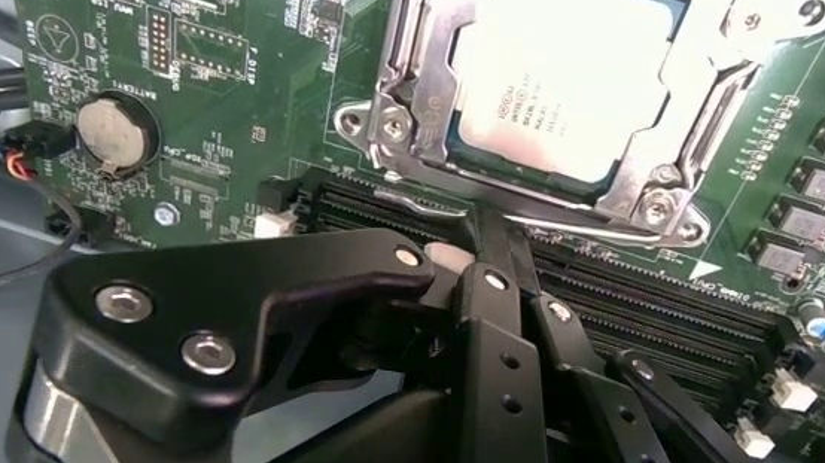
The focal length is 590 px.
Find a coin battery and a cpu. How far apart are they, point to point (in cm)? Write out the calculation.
Coin battery: pixel (113, 134), depth ≈ 16.7 cm
Cpu: pixel (563, 75), depth ≈ 13.6 cm
Offset across the image ≈ 12.2 cm
Depth offset = 16.7 − 13.6 = 3.1 cm
Total distance = √(offset across the image² + depth offset²) = √(12.2² + 3.1²) = 12.6 cm
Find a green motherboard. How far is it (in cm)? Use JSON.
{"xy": [244, 8], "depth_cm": 14.9}
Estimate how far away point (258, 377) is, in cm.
7.2
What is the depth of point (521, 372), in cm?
9.1
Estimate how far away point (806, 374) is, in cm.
15.3
